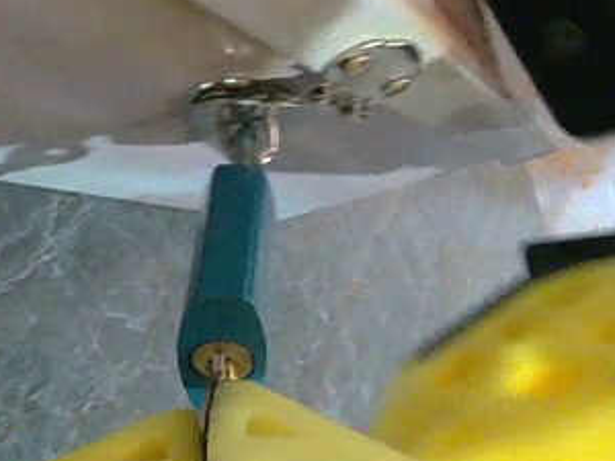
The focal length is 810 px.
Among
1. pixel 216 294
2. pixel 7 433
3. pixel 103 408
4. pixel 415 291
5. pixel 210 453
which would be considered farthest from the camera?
pixel 415 291

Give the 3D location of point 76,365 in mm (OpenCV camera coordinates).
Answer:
(-45, 26, 155)

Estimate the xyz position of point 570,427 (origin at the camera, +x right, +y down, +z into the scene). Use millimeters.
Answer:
(27, 20, 92)

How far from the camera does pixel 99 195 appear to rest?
0.567 feet

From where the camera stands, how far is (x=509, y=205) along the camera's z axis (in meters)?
0.571

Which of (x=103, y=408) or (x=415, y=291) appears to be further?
(x=415, y=291)

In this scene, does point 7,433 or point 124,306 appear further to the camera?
point 124,306

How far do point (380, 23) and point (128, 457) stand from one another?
0.058m

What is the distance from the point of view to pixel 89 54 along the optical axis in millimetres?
96

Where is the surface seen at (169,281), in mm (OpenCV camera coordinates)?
(-33, 12, 190)

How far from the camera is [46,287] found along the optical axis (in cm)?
15.2

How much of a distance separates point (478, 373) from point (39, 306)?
0.274 ft

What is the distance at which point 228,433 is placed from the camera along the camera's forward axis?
78mm

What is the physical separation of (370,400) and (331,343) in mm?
29

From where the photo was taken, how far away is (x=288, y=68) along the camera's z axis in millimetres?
109

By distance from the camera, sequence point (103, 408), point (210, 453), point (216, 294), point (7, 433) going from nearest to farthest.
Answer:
1. point (210, 453)
2. point (216, 294)
3. point (7, 433)
4. point (103, 408)

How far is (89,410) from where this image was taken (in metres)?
0.155

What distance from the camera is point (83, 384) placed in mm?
156

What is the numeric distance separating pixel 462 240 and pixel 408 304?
110mm

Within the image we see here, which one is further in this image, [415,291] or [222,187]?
[415,291]

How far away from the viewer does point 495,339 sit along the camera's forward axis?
111 millimetres

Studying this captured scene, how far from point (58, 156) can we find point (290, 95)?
0.152 ft

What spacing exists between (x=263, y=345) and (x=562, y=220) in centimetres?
65.7
